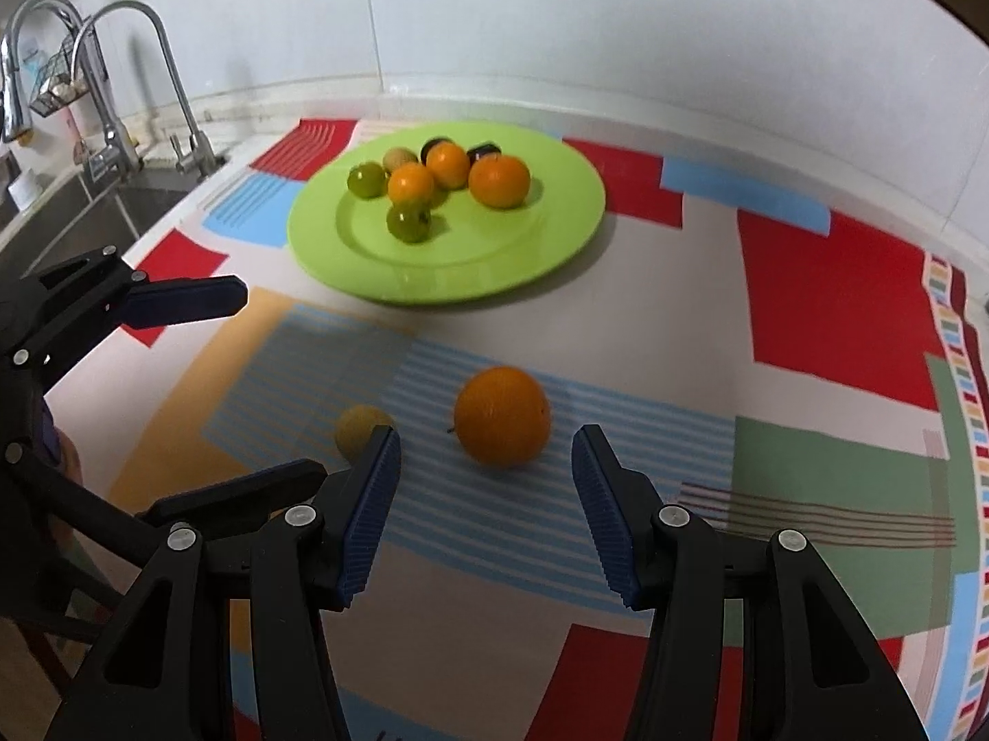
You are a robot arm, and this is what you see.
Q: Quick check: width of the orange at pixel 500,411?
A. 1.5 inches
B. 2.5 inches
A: A. 1.5 inches
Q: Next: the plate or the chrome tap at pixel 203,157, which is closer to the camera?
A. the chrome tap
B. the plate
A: B. the plate
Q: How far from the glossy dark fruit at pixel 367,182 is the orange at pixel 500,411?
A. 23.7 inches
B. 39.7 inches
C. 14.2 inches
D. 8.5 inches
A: D. 8.5 inches
